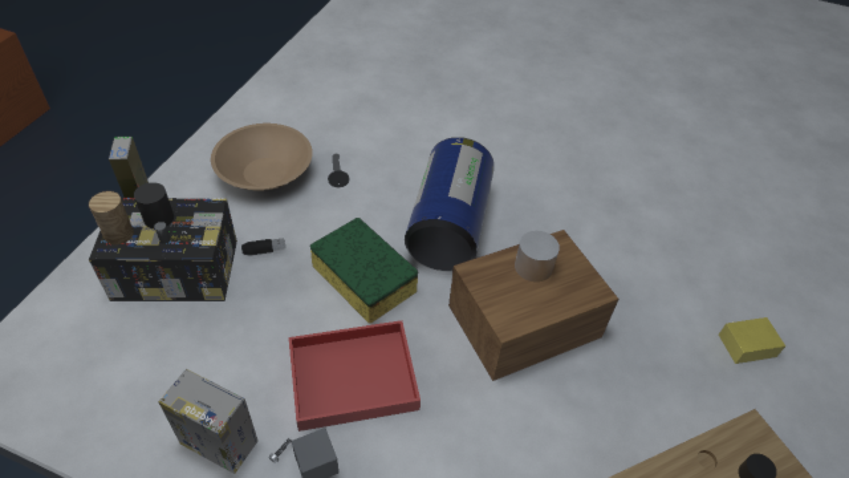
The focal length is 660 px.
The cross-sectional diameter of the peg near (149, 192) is 25 mm.
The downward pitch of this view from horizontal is 48°.
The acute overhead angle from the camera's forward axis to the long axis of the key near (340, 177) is 3°.
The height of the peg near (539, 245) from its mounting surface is 27 mm.
